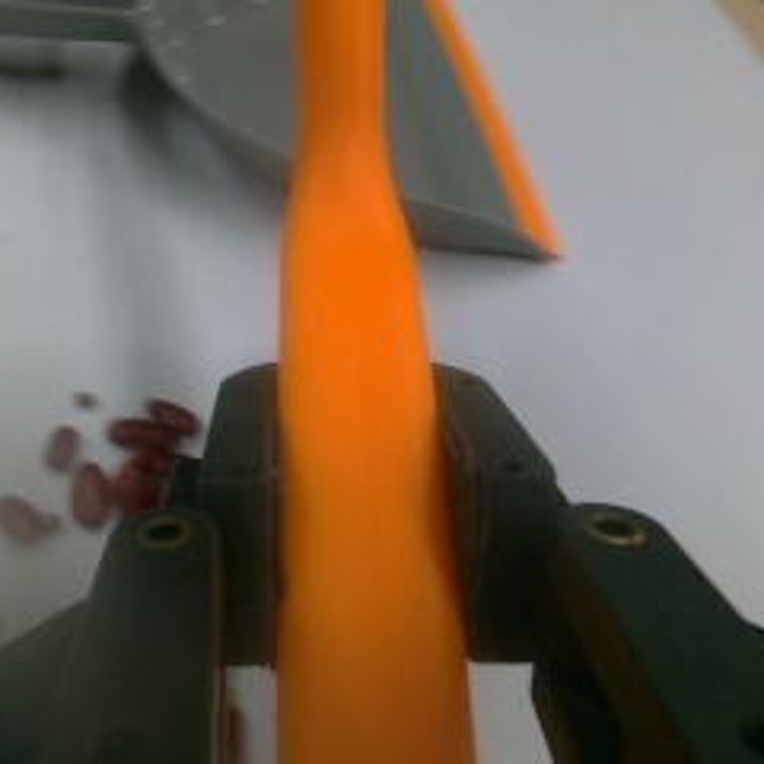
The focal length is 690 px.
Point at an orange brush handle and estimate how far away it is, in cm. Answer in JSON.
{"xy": [364, 479], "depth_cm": 8.1}
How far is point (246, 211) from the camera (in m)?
0.239
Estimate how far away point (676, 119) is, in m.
0.320
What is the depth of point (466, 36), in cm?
32.8
